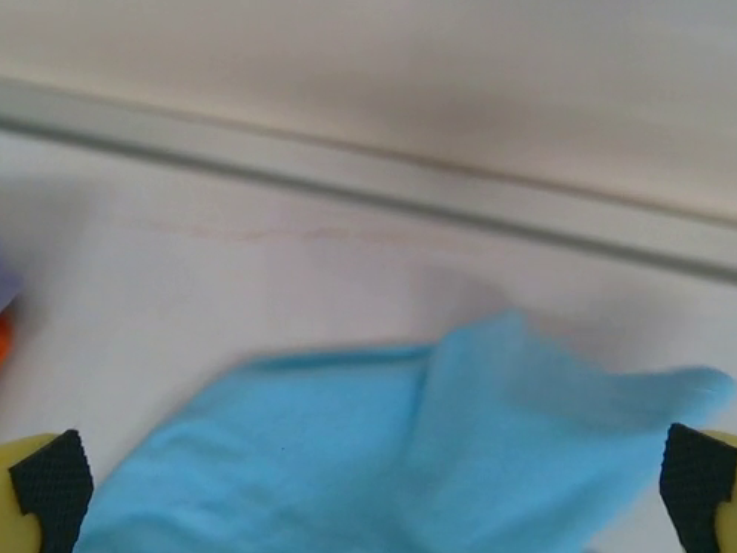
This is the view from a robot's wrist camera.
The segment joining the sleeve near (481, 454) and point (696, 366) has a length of 9 centimetres.
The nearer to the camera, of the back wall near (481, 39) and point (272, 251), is the back wall near (481, 39).
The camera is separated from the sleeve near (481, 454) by 22 centimetres.
